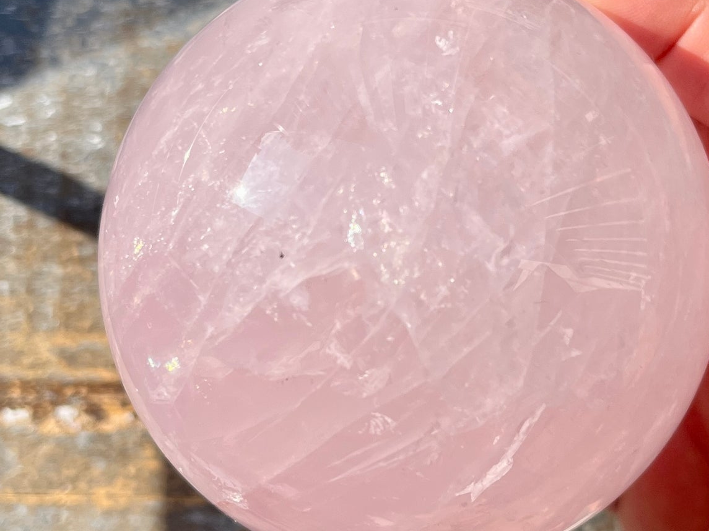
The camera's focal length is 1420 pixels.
The camera's distance to the pink rose quartz sphere at x=413, y=262 comes out to 18.2 centimetres.
The segment joining the pink rose quartz sphere at x=413, y=262 and the spot at pixel x=189, y=283 has a length of 3.1 centimetres.
The estimated distance from the spot at pixel x=254, y=138 to the spot at pixel x=337, y=390 is 3.5 centimetres.
